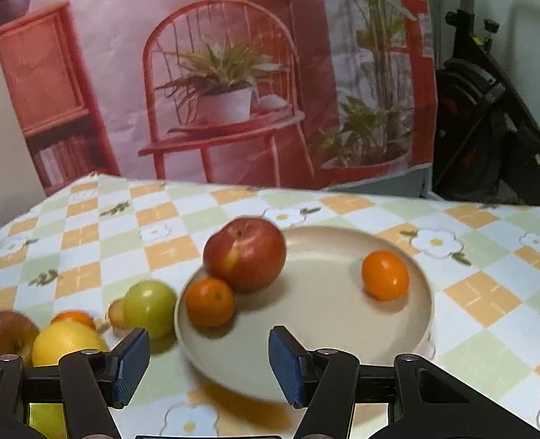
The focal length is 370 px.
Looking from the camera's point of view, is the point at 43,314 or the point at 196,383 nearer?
the point at 196,383

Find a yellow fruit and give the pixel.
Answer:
(65,343)

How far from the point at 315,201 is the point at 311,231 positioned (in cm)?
12.0

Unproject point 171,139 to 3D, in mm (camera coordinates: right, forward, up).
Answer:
(-246, 917, 208)

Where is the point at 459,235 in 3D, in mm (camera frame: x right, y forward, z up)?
(202, 359, -13)

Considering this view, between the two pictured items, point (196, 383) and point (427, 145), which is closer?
point (196, 383)

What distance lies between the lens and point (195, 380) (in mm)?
241

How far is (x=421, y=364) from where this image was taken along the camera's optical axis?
0.09 meters

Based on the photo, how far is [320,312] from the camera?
0.28 metres

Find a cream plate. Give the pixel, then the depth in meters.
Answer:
(326, 247), 0.345 meters

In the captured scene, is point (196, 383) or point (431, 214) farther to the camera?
point (431, 214)

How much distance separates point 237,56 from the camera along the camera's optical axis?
887mm

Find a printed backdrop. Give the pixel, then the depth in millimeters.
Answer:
[226,47], 867 millimeters

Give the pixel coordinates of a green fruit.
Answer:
[151, 301]

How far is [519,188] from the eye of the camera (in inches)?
40.44

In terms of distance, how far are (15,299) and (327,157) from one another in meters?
0.92

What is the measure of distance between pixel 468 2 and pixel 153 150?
3.582 ft

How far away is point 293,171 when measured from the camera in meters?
1.08

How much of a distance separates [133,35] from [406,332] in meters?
0.85

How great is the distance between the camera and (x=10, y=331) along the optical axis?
0.713 feet

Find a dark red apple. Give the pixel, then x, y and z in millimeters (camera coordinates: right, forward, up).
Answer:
(3,336), at (-192, 212, -84)

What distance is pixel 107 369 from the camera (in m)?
0.09
